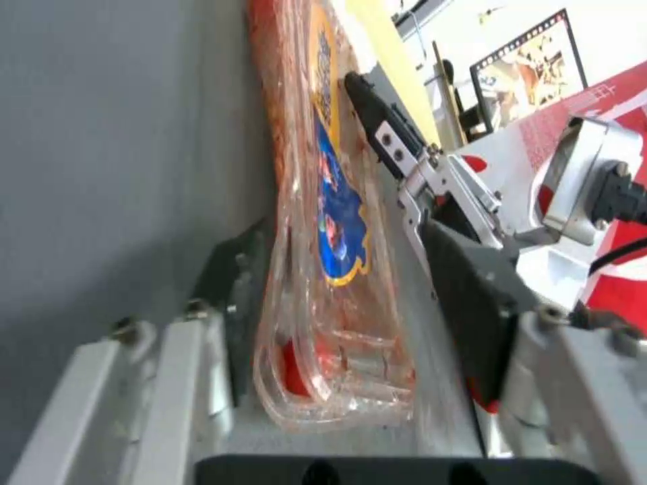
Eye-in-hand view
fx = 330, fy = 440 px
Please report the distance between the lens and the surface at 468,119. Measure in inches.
58.7 inches
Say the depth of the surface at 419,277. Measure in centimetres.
34.3 centimetres
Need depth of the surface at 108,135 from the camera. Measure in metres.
0.105 metres
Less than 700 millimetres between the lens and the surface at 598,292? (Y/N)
Y
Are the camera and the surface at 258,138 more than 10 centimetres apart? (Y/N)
Y
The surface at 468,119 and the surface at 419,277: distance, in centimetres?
136.0 centimetres
